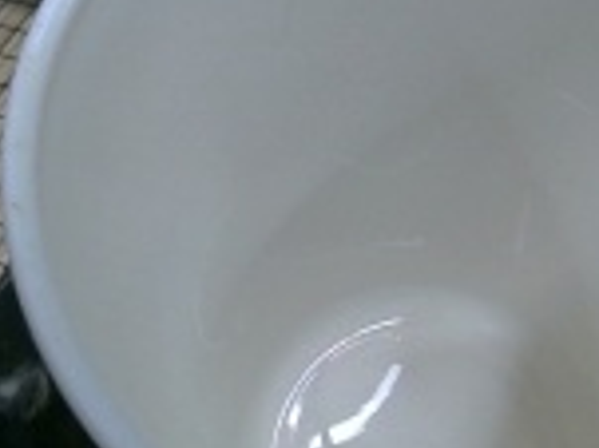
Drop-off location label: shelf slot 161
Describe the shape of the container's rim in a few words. Curved, apparently round
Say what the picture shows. It is a blurry close-up looking down into a pale, glossy, empty-looking container, with bright reflections near its bottom and a dark area at the lower left.
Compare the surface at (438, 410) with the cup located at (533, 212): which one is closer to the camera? cup located at (533, 212)
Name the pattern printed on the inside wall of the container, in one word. None
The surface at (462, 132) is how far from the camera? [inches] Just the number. 4
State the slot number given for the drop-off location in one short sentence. The drop-off location is shelf slot 161.
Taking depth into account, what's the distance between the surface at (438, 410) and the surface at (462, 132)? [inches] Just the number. 2
